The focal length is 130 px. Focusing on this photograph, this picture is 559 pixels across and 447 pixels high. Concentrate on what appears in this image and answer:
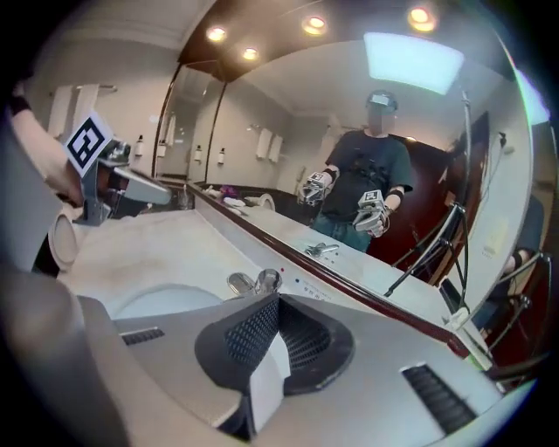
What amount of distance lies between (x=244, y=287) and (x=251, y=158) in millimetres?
1566

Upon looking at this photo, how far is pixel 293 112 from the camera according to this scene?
5.237 feet

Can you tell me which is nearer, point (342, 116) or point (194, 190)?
point (194, 190)

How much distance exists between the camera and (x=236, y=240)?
19.24 inches

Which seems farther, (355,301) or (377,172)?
(377,172)

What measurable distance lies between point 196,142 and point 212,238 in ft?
3.714

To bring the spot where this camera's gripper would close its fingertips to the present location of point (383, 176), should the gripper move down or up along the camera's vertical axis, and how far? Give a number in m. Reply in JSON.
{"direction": "up", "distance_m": 0.317}

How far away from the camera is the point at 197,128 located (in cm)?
97.8

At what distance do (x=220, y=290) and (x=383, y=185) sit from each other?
877mm

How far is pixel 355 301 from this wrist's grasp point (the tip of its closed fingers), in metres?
0.243

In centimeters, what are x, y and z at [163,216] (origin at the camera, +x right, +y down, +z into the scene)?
(-63.4, -4.7, 57.9)

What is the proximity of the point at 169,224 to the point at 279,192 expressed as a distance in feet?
5.472

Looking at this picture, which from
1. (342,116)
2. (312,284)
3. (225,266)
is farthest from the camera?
(342,116)

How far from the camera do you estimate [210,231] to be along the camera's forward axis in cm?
57.0

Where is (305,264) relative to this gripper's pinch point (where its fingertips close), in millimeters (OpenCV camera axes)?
(66, 44, 199)

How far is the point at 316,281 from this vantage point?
0.980 ft

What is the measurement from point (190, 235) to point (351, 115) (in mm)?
2201

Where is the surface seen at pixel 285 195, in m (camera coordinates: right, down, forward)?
(0.068, -0.441, 2.005)

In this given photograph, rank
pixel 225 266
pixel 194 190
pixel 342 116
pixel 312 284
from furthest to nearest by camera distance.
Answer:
1. pixel 342 116
2. pixel 194 190
3. pixel 225 266
4. pixel 312 284

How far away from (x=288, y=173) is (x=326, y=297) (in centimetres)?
186.9

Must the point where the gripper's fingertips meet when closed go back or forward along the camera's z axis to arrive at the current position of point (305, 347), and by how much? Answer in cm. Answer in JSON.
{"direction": "back", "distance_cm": 3.7}

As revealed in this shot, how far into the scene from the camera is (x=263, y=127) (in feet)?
4.700

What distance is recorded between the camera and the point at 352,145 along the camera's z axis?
66.9cm

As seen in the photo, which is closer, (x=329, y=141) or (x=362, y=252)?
(x=362, y=252)

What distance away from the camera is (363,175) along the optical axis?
0.657 m

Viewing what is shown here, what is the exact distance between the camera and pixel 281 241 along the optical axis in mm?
352

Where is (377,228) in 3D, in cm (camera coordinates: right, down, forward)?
(34.1, 1.3, 40.4)
